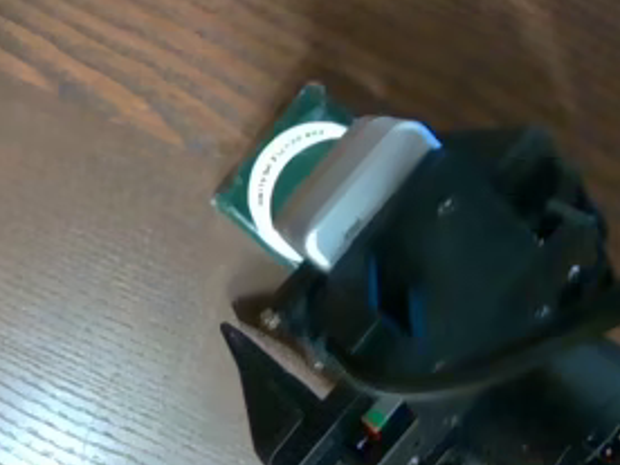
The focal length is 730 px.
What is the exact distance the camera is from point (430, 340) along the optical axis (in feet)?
0.604

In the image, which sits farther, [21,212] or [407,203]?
[21,212]

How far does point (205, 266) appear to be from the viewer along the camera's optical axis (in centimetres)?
31.2

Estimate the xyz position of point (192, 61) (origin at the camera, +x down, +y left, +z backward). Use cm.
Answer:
(-7.3, 5.1, -31.2)

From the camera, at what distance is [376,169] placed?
17.8 cm

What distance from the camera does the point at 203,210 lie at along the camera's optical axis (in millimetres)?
312

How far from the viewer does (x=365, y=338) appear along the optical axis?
178mm

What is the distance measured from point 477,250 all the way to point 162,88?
0.173 metres

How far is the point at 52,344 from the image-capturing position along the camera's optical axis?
0.303 meters

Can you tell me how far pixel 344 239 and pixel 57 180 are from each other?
0.174 m

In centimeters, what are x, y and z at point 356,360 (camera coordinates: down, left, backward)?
(3.1, -1.1, -17.9)

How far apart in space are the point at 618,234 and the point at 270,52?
0.550 feet

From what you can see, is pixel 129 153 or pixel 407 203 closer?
pixel 407 203

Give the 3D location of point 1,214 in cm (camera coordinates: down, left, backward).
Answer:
(-0.8, 13.4, -30.1)

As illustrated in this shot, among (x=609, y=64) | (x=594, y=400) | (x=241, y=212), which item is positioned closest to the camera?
(x=594, y=400)

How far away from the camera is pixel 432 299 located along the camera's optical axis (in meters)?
0.183

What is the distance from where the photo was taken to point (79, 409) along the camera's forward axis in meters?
0.304

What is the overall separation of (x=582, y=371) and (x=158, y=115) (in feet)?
0.635

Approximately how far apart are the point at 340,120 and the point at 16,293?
15.5 centimetres

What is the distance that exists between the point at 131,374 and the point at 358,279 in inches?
6.55

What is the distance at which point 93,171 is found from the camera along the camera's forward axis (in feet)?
1.005

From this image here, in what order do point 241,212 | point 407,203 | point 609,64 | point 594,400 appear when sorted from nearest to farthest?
1. point 407,203
2. point 594,400
3. point 241,212
4. point 609,64

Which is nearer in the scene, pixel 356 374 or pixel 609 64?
pixel 356 374
